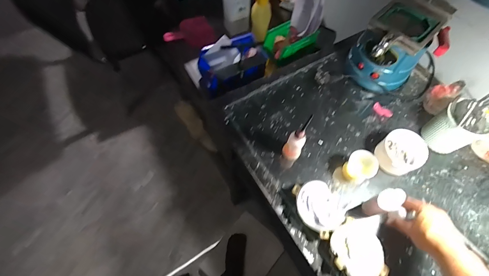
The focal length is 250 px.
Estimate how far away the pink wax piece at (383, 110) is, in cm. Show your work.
Edges: (373, 105), (391, 117)
Physical size ≈ 5.8 cm
Size in pixels = sqrt((391 - 373)^2 + (117 - 105)^2) = 22 px
Depth = focal length * physical size / size in pixels = 250 * 5.8 / 22 = 65.9 cm
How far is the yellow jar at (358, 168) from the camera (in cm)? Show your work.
Edges: (342, 166), (379, 166)
Physical size ≈ 8.4 cm
Size in pixels = 379 - 342 = 37 px
Depth = focal length * physical size / size in pixels = 250 * 8.4 / 37 = 56.8 cm
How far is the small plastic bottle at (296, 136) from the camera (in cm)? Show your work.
Edges: (312, 114), (293, 160)
Physical size ≈ 10.9 cm
Size in pixels = sqrt((312 - 293)^2 + (160 - 114)^2) = 50 px
Depth = focal length * physical size / size in pixels = 250 * 10.9 / 50 = 54.5 cm
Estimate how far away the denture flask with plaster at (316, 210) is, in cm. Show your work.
Edges: (314, 180), (327, 232)
Physical size ≈ 11.9 cm
Size in pixels = sqrt((327 - 314)^2 + (232 - 180)^2) = 54 px
Depth = focal length * physical size / size in pixels = 250 * 11.9 / 54 = 55.1 cm
